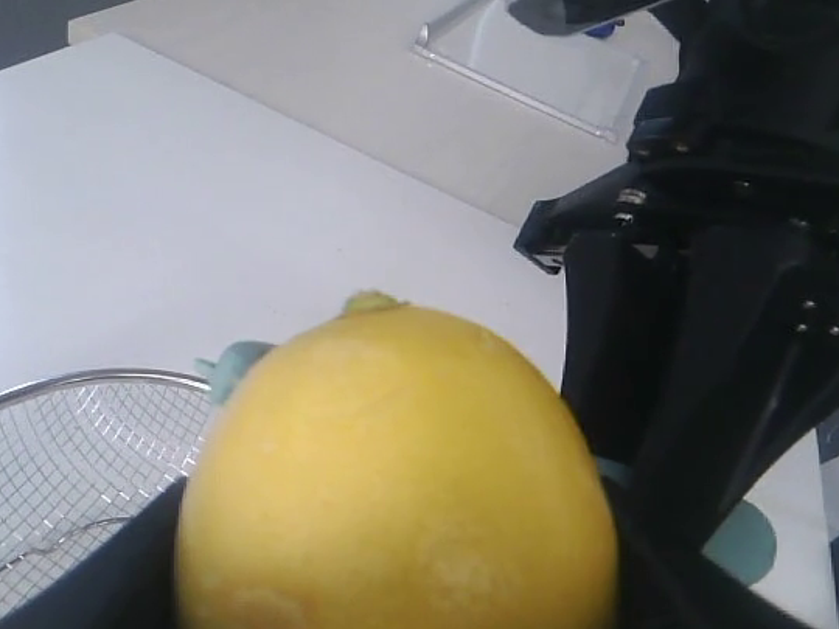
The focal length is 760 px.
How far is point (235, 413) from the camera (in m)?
0.095
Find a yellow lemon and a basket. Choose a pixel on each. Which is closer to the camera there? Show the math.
Yellow lemon: pixel (396, 566), depth ≈ 7.9 cm
Basket: pixel (6, 488), depth ≈ 35.4 cm
Depths: 7.9 < 35.4
Answer: yellow lemon
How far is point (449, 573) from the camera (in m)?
0.079
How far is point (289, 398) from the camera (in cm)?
9.1
